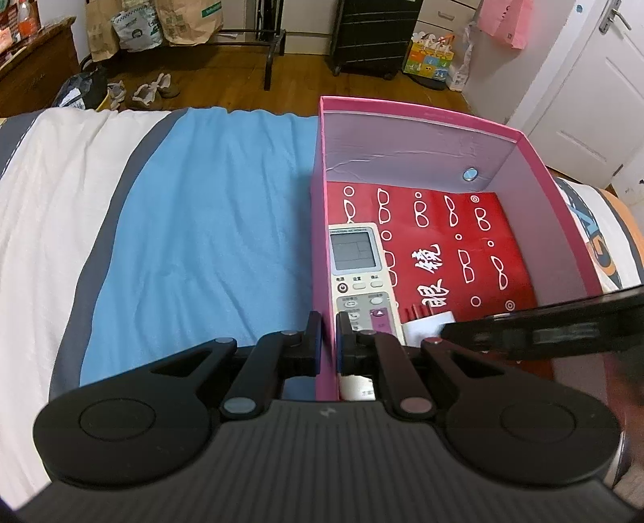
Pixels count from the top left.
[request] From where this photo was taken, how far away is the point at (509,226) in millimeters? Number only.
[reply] 270
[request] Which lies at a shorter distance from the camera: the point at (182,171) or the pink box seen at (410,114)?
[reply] pink box seen at (410,114)
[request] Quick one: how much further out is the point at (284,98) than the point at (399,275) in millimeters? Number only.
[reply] 845
